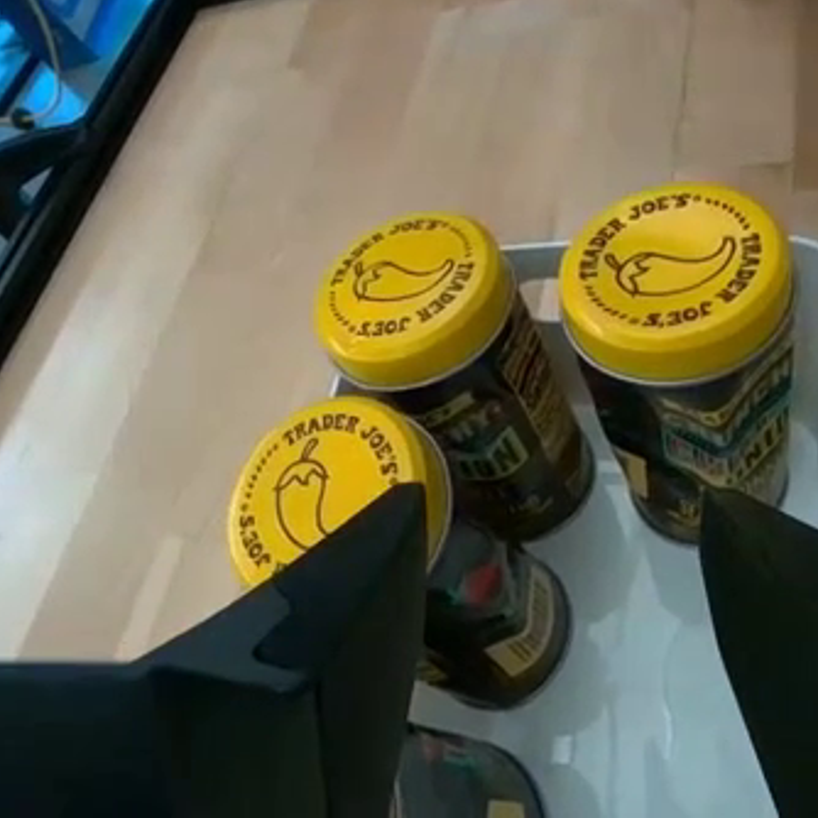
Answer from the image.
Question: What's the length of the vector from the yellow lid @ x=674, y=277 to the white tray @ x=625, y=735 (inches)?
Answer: 5.3

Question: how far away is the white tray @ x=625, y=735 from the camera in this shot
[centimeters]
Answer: 22.3

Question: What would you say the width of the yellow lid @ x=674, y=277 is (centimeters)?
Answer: 4.7

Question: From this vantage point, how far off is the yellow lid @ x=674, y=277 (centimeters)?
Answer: 16.4

